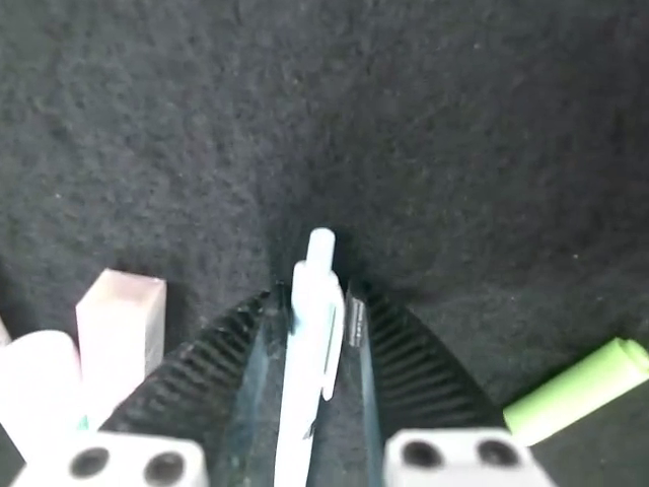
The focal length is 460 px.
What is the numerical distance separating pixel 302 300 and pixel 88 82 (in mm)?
67

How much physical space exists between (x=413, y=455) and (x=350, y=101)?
0.064 meters

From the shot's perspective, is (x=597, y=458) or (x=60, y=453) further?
(x=597, y=458)

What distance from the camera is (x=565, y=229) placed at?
0.101 meters

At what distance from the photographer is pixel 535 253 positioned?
10.5 centimetres

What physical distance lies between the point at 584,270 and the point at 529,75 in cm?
5.0

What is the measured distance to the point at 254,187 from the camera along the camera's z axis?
0.331 feet

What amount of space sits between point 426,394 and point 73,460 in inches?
2.47

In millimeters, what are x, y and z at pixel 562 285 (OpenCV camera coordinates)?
(58, 11, 110)

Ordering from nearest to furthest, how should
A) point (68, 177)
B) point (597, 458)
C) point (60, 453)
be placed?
1. point (60, 453)
2. point (68, 177)
3. point (597, 458)

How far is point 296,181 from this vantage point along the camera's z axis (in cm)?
9.9

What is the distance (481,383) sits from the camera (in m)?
0.133

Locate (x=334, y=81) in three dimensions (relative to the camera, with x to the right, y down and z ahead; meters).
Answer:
(0.003, -0.029, 0.086)

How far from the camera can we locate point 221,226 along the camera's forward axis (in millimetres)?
108

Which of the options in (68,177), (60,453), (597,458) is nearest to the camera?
(60,453)

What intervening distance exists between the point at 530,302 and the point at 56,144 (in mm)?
115

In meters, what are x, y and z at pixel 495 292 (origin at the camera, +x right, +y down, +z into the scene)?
(0.043, 0.014, 0.113)

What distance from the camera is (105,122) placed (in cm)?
9.5

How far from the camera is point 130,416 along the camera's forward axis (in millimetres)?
86

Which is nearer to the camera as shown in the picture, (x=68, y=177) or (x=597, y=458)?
(x=68, y=177)

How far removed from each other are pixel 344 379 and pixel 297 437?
0.075 ft

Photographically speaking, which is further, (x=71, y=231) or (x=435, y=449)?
(x=71, y=231)

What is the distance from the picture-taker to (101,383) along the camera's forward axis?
125mm
